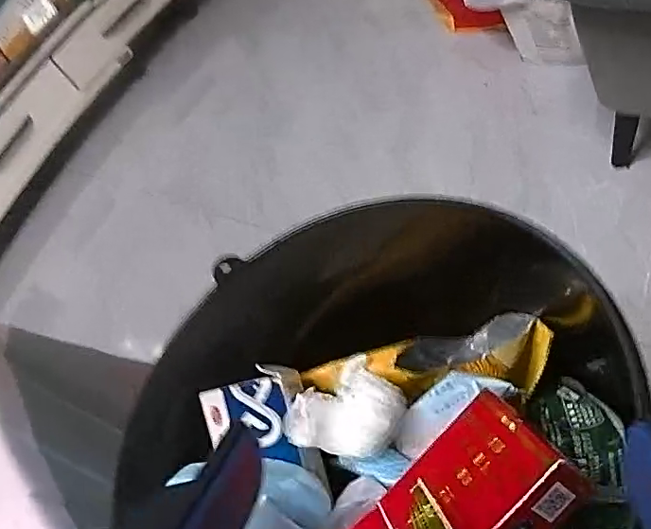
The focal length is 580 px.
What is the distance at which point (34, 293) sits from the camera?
4.840 ft

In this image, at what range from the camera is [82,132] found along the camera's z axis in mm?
1934

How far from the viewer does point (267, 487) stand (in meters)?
0.218

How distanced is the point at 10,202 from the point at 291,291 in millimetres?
1824

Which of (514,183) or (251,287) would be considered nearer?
(251,287)

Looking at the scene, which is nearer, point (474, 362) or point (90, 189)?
point (474, 362)

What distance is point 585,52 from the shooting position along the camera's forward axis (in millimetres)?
566

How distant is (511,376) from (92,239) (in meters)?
1.359

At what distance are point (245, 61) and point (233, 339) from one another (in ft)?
4.584

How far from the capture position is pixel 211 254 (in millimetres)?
1078

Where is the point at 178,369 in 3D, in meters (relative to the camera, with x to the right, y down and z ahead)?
(-0.072, 0.049, 0.274)

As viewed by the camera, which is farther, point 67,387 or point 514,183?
point 514,183

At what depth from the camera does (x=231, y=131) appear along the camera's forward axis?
1.324m

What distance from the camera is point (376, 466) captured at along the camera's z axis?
0.839ft

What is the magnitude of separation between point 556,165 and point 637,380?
67.1 centimetres

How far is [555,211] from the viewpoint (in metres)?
0.711

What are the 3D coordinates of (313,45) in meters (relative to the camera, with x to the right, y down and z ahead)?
(-0.045, -0.534, 1.371)

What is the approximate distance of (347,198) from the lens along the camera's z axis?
951 millimetres

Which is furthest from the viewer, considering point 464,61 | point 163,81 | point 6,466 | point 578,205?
point 163,81

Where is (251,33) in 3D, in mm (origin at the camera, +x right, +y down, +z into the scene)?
(-246, -686, 1659)

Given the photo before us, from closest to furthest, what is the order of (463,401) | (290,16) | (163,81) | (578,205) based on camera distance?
(463,401) → (578,205) → (290,16) → (163,81)

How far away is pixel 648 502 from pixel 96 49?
210.3cm

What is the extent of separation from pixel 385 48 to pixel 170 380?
1.058 meters
